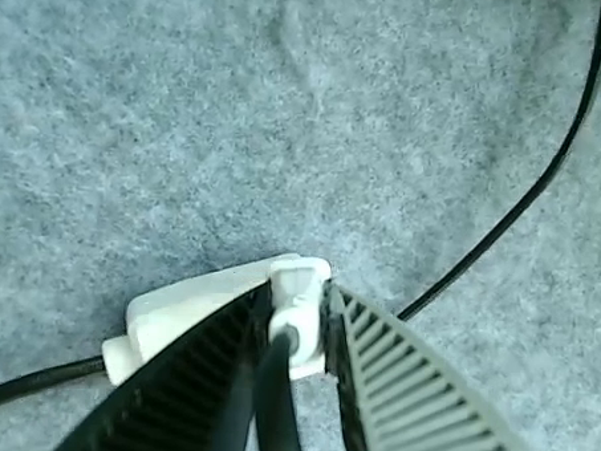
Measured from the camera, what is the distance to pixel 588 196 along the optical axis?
19.6 centimetres

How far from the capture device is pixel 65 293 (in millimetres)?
153

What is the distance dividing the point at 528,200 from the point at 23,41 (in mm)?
138

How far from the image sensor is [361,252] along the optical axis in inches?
6.91

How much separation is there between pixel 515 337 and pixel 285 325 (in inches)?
4.74

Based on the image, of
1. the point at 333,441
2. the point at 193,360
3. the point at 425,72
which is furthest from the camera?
the point at 333,441

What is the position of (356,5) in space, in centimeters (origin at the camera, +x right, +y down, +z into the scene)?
(1.4, -5.6, 15.3)

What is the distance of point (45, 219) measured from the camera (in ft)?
0.480

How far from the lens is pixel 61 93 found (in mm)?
139

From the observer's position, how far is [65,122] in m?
0.141

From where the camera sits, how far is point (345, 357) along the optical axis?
10.5 cm

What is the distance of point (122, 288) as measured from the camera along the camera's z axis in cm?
15.7

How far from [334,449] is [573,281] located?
0.099 meters

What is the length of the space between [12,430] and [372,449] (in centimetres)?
11.7

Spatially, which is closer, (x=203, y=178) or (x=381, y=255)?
(x=203, y=178)

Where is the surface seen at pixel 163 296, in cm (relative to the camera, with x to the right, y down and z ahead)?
(-3.4, 1.8, 15.2)

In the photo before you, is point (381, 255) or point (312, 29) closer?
point (312, 29)

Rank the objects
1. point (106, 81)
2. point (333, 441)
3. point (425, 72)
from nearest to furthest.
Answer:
point (106, 81) < point (425, 72) < point (333, 441)

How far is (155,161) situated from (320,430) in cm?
10.0

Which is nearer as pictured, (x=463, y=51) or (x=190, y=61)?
(x=190, y=61)

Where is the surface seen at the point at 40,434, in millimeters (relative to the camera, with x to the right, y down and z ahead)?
(-69, 56, 163)

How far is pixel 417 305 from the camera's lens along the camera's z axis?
0.182 meters
